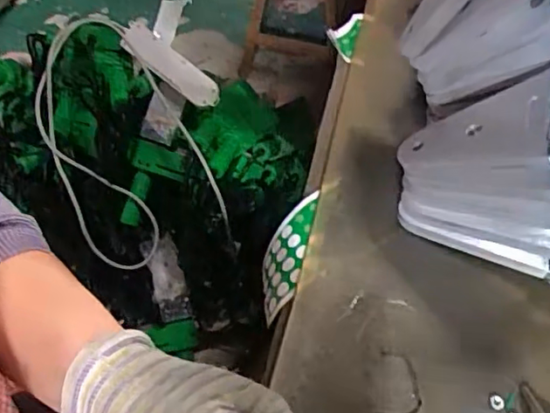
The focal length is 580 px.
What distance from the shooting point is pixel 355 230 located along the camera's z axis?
0.394 meters

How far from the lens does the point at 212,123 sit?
3.316 ft

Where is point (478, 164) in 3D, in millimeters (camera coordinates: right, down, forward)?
(111, -23, 321)

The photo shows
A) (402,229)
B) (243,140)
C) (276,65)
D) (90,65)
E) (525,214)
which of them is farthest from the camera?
(276,65)

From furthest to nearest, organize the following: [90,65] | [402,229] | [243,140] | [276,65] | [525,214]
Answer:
[276,65] > [243,140] > [90,65] > [402,229] > [525,214]

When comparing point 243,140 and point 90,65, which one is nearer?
point 90,65

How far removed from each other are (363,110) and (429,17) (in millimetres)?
101

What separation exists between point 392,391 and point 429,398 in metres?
0.021

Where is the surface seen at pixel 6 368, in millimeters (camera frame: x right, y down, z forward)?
(-145, 87, 311)

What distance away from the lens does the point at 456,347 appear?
0.349 m

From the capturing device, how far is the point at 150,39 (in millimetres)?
982

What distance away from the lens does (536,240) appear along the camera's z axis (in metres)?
0.345

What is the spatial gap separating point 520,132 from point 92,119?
0.806 m

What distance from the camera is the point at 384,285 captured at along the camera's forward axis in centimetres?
37.0

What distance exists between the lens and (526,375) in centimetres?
34.1

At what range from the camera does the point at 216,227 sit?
3.518 feet

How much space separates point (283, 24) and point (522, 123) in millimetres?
1523

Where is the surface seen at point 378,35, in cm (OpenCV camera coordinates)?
(8.9, -14.7, 50.3)

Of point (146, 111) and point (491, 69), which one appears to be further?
point (146, 111)

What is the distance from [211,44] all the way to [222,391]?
146.2 cm

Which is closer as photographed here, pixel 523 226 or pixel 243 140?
pixel 523 226

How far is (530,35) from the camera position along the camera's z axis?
331 mm

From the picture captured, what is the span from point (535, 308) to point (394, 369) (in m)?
0.099
